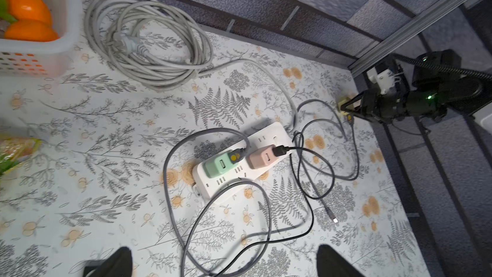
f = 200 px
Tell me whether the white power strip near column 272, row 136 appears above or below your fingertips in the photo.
above
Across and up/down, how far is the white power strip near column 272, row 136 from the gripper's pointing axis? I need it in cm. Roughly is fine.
right: 11 cm, down: 9 cm
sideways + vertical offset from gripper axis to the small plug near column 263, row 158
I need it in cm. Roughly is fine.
right: 7 cm, down: 9 cm
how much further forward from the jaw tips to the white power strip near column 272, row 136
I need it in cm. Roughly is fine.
32 cm
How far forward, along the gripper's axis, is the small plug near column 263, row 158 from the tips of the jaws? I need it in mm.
226 mm
